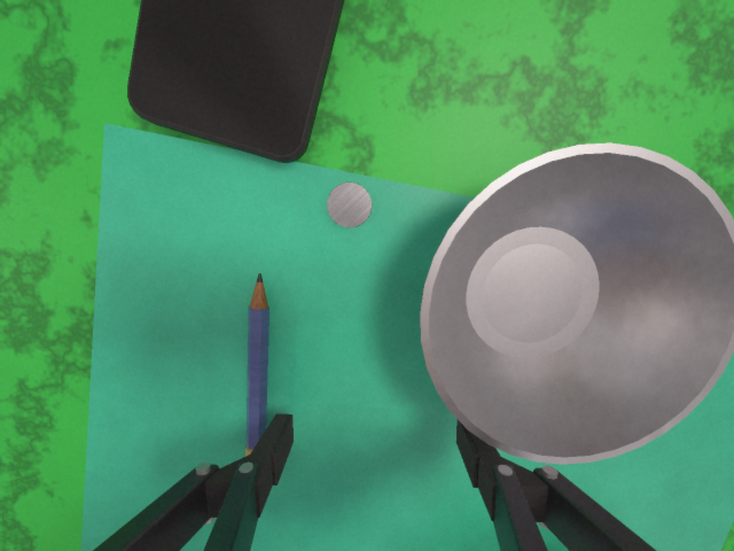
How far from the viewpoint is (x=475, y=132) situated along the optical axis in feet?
0.47

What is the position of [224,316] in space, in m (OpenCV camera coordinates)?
(-0.067, 0.019, 0.153)

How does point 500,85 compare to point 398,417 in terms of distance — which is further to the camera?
point 398,417

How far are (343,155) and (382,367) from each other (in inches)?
3.96

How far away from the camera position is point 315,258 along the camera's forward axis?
0.492 feet

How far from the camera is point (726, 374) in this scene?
0.17 meters

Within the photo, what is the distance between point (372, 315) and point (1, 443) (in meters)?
0.19

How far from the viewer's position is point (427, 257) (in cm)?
15.1

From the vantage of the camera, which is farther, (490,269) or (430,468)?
(430,468)

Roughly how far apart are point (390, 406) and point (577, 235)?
0.388ft

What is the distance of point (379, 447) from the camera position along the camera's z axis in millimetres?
167

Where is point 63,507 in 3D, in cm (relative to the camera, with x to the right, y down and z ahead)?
(-15.7, 12.0, 16.9)

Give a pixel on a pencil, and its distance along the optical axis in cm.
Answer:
[257, 365], 14.8 cm

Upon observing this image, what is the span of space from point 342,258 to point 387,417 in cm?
8.3

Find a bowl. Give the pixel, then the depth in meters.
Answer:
(582, 303), 0.152 meters

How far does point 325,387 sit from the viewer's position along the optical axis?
161mm

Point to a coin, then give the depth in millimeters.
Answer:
[349,204], 144 millimeters

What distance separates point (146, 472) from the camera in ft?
0.55

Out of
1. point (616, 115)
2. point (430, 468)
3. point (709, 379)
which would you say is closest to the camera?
point (709, 379)

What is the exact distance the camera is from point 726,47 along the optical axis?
139mm
